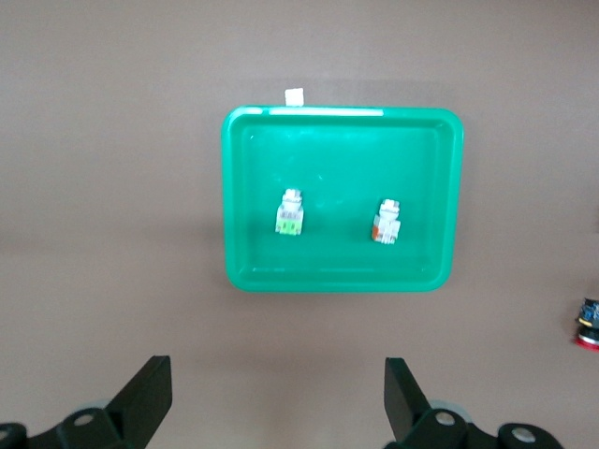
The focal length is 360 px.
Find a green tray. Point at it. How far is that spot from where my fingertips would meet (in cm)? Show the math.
Where the fingertips would meet: at (279, 365), depth ≈ 16.4 cm
Green tray: at (350, 158), depth ≈ 52.8 cm
Ahead = object depth − fingertip depth = 52.8 − 16.4 = 36.4 cm
Right of the fingertips ≈ 8.0 cm
Down from the fingertips ≈ -16.4 cm
Straight-line distance = √(ahead² + right² + down²) = √(36.4² + 8.0² + (-16.4)²) = 40.7 cm
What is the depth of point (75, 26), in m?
0.483
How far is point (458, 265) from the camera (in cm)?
56.6
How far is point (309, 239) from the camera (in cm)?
55.2
